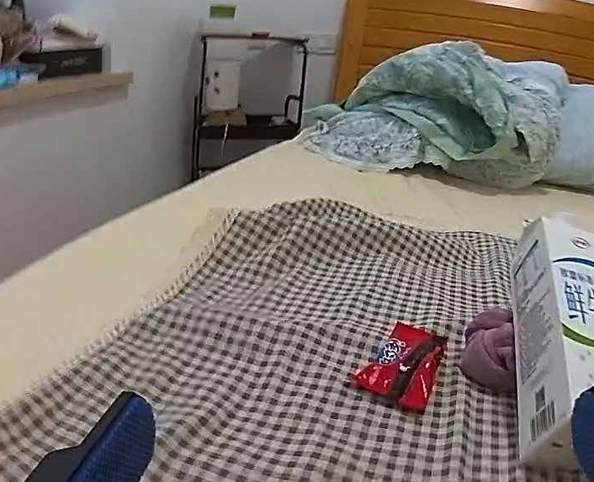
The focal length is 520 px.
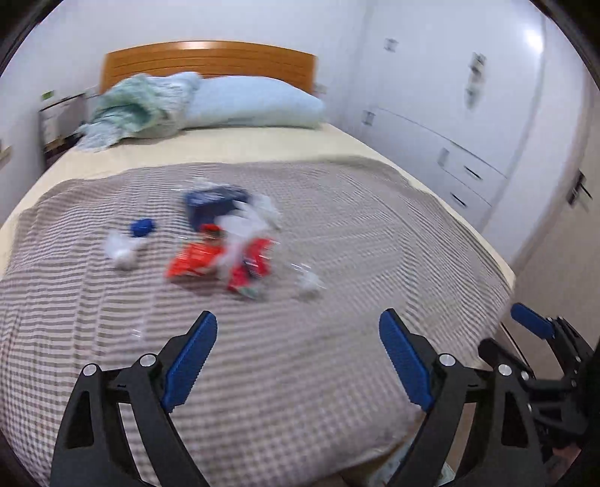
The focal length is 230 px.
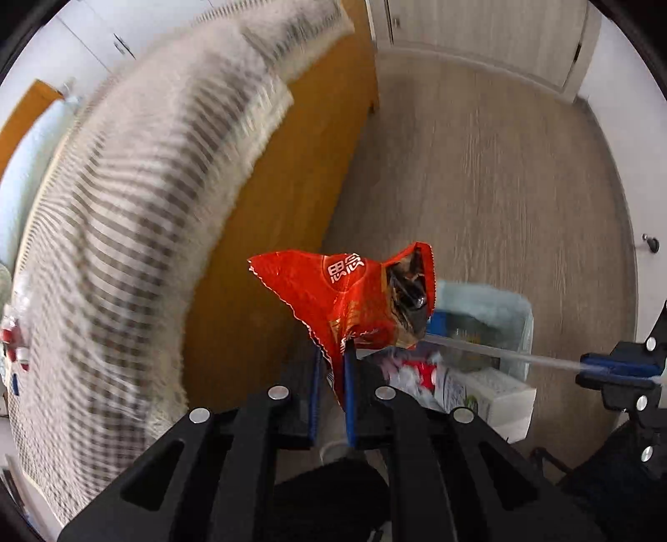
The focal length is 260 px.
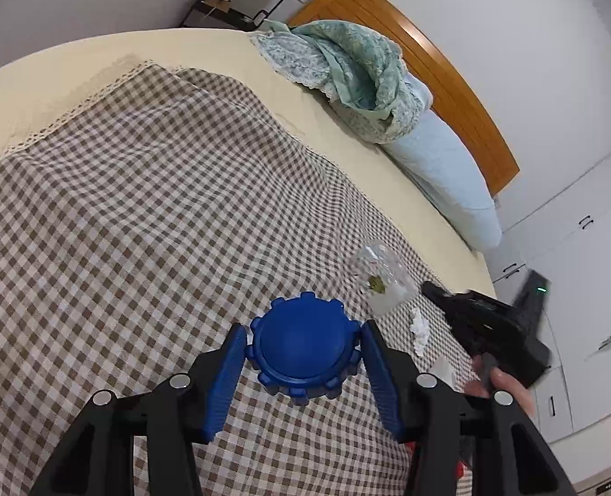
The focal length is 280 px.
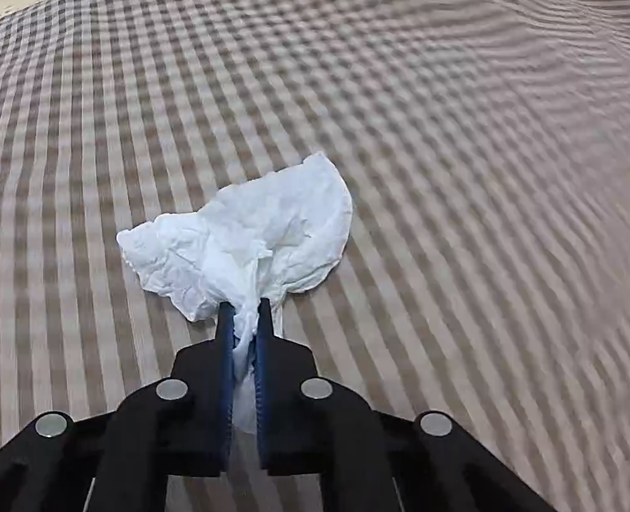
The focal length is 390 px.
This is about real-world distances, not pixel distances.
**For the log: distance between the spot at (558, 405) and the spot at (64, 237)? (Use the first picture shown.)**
I get 1.4 meters.

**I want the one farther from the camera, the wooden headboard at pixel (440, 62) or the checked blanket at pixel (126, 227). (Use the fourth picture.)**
The wooden headboard is further away.

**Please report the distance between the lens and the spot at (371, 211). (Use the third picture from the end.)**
It's 0.6 meters away.

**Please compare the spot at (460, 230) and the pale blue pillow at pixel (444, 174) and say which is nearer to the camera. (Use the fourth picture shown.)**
The pale blue pillow at pixel (444, 174) is closer.

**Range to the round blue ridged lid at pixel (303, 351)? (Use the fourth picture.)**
0.1 meters.

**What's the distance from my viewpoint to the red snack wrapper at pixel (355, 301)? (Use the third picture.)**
It's 0.1 meters away.

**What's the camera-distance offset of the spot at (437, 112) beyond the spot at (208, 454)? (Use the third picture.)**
0.6 meters, approximately.

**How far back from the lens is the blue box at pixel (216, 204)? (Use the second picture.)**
Close to 0.4 meters.

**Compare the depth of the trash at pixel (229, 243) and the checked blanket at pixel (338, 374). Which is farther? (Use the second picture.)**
Looks like the trash.

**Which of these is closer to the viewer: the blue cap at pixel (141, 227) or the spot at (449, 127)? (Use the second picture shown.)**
Should be the blue cap at pixel (141, 227).

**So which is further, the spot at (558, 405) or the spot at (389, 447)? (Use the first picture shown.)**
The spot at (389, 447) is the more distant one.

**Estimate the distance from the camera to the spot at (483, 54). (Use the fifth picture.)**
0.2 meters from the camera.

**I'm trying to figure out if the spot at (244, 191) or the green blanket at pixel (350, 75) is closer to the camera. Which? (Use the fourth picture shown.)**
The spot at (244, 191) is closer to the camera.

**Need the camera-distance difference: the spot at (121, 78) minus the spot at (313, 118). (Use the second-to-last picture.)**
-0.4 meters.

